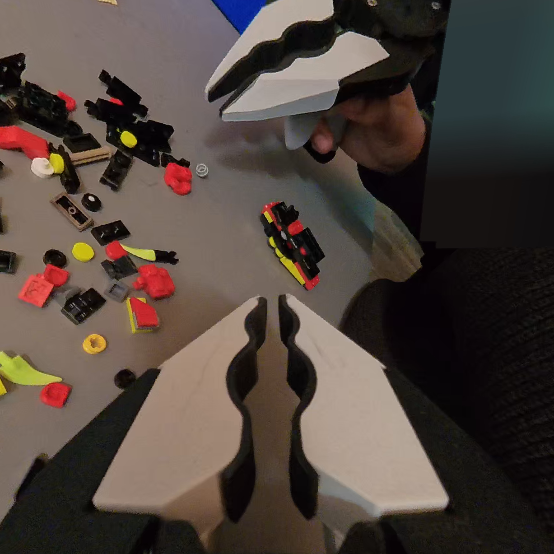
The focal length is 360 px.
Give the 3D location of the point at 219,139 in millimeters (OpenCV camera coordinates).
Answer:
(-42, -94, 284)

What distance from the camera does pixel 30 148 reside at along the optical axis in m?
0.163

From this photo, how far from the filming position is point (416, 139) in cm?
32.1

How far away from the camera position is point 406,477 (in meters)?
0.064

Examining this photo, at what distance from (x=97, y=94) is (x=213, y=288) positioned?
0.121 metres

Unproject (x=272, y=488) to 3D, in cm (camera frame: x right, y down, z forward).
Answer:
(-0.3, 10.7, 16.5)

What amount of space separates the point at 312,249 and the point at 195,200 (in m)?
0.085

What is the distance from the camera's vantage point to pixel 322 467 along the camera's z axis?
65 mm

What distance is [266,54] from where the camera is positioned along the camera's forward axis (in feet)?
0.732

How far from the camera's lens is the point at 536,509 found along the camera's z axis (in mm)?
146

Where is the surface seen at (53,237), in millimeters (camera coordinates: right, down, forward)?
(-93, -14, 155)

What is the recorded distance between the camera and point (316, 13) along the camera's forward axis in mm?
234

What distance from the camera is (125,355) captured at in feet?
0.492

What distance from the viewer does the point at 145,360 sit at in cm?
15.5
